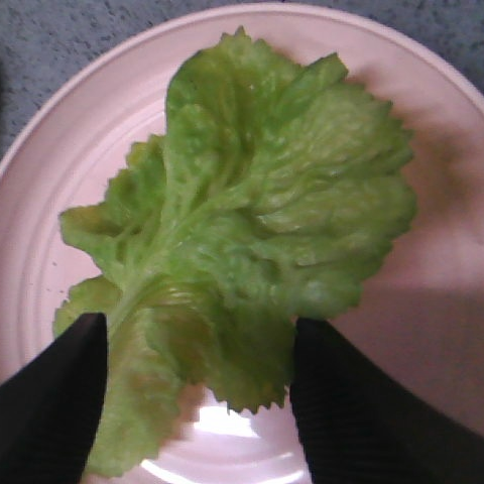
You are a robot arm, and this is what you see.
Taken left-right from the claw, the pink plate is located 0.070m to the right.
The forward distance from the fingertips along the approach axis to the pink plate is 0.027m.
